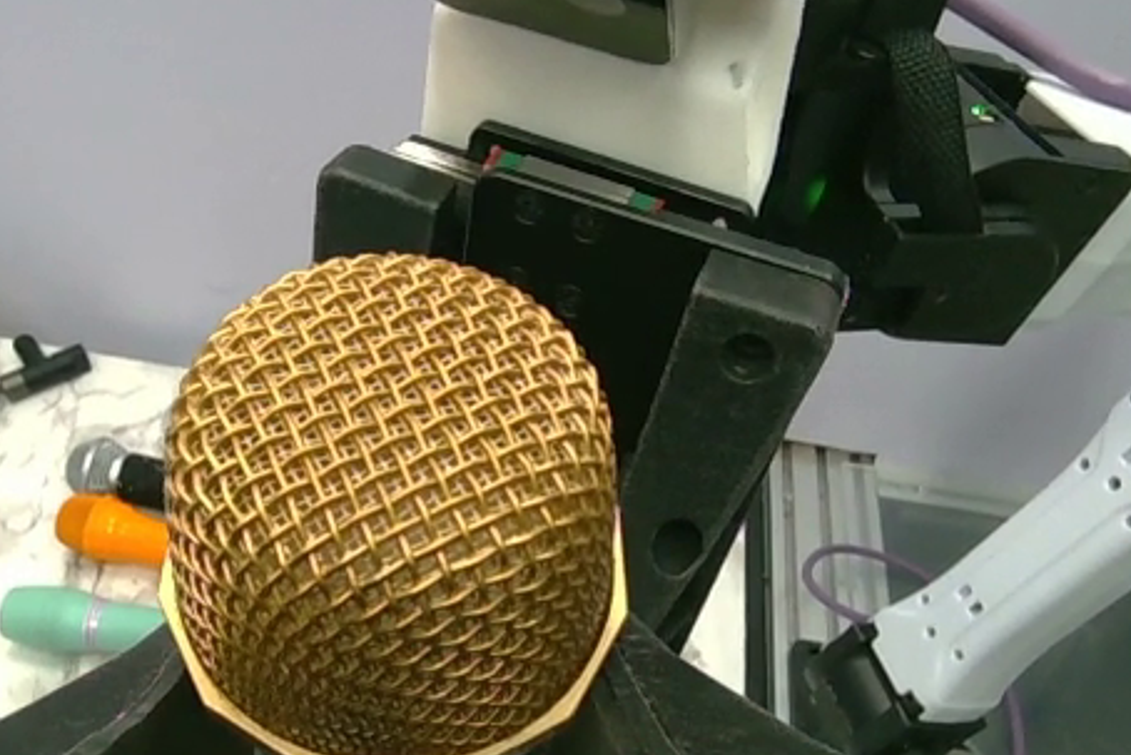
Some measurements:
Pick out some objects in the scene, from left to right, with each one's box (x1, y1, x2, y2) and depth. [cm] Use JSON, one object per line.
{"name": "orange microphone", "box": [55, 493, 169, 568], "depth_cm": 71.0}
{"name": "black microphone", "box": [65, 439, 164, 513], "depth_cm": 74.1}

